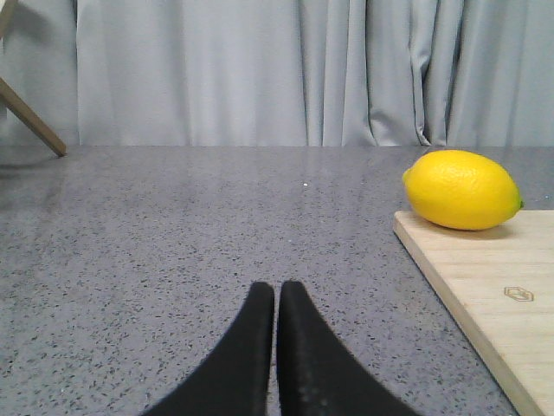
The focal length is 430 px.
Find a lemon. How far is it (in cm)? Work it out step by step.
Position in the image: (459, 190)
Opposite edges: (463, 151), (463, 229)
Apparent size = 229 - 151 = 78 px
Real size ~ 6.4 cm
Depth = focal length * real size / apparent size = 430 * 6.4 / 78 = 35.3 cm
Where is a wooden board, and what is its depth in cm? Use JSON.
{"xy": [491, 276], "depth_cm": 28.9}
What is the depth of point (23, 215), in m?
0.43
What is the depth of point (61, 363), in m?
0.24
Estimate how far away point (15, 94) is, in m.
0.53
